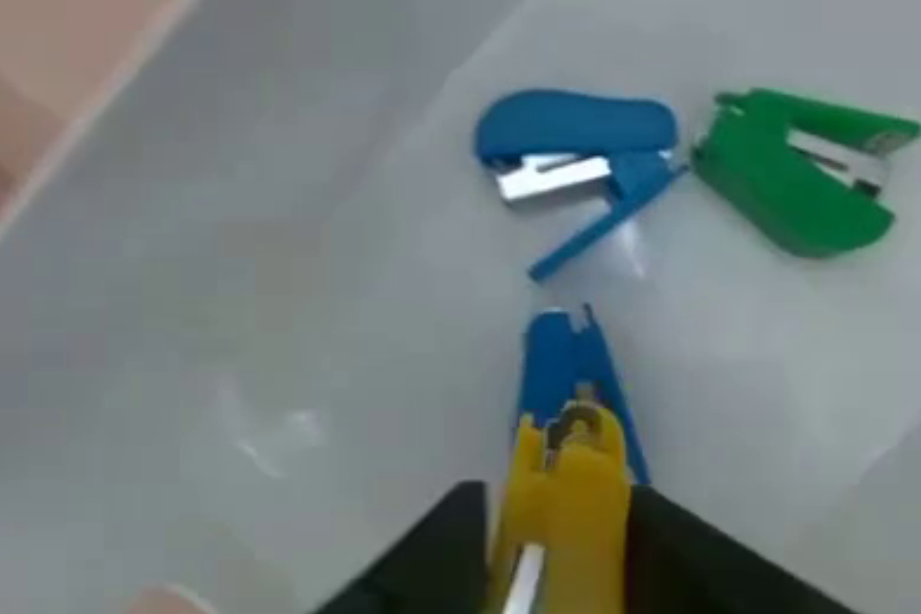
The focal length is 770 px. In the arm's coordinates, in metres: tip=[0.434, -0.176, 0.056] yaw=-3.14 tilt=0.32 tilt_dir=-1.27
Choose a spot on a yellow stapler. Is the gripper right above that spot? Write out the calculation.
Yellow stapler: at (558, 556)
Spot straight below the gripper: (559, 519)
Error right in the picture ~ 0.000 m
Error up in the picture ~ -0.003 m
Picture right, in the arm's axes = (cos(yaw), sin(yaw)) = (cos(-3.14), sin(-3.14)) = (-1.000, -0.002)
Picture up, in the arm's axes = (-sin(yaw), cos(yaw)) = (0.002, -1.000)
Move = error right * picture right + error up * picture up = 0.000 * (-1.000, -0.002) + (-0.003) * (0.002, -1.000) = (0.000, 0.003) m
New position = tip + move = (0.434, -0.176) + (0.000, 0.003) = (0.434, -0.173) m
Distance to move = sqrt(0.000**2 + 0.003**2) = 0.003 m
Lined up (within 0.02 m)? 0.003 < 0.02, so yes
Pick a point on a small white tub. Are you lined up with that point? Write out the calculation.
Small white tub: at (83, 357)
Spot straight below the gripper: (559, 519)
Error right in the picture ~ -0.078 m
Error up in the picture ~ 0.022 m
Picture right, in the arm's axes = (cos(yaw), sin(yaw)) = (cos(-3.14), sin(-3.14)) = (-1.000, -0.002)
Picture up, in the arm's axes = (-sin(yaw), cos(yaw)) = (0.002, -1.000)
Move = error right * picture right + error up * picture up = -0.078 * (-1.000, -0.002) + 0.022 * (0.002, -1.000) = (0.078, -0.022) m
New position = tip + move = (0.434, -0.176) + (0.078, -0.022) = (0.512, -0.198) m
Distance to move = sqrt(0.078**2 + (-0.022)**2) = 0.081 m
Lined up (within 0.02 m)? 0.081 >= 0.02, so no
